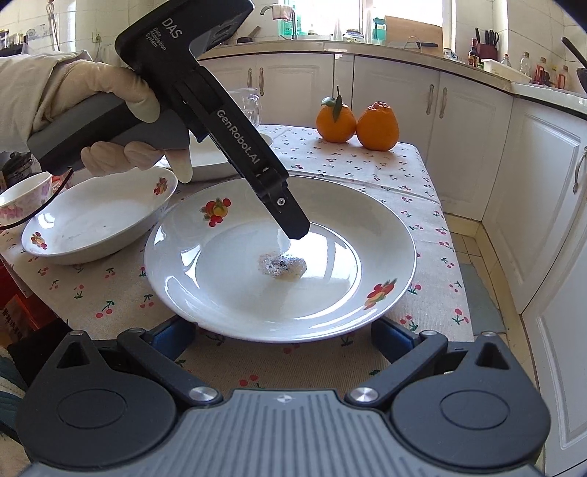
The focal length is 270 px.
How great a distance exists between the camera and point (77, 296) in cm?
16.4

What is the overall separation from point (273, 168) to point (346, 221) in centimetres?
10.3

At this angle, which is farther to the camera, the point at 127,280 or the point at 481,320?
the point at 481,320

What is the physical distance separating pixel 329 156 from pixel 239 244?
0.280 meters

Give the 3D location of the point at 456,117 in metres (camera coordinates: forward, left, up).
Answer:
(0.921, -0.760, 0.593)

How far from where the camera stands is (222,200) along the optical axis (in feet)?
0.774

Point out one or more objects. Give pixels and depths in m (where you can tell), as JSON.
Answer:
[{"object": "small bowl", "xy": [22, 200]}, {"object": "deeper white plate", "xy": [99, 224], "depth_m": 0.248}, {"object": "glass mug", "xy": [253, 106]}, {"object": "large white plate", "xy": [330, 235], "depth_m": 0.221}]

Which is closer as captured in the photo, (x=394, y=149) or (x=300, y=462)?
(x=300, y=462)

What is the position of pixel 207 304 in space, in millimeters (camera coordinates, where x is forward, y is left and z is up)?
(145, 42, -29)

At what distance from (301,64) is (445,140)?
2.419ft

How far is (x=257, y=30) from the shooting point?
1331mm

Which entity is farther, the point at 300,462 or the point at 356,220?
the point at 356,220

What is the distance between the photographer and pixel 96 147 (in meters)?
0.140

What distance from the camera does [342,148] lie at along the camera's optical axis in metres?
0.465

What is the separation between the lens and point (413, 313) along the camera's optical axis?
163 millimetres

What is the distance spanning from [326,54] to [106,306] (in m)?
1.249

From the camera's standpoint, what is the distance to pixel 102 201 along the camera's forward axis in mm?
277

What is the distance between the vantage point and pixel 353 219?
0.221m
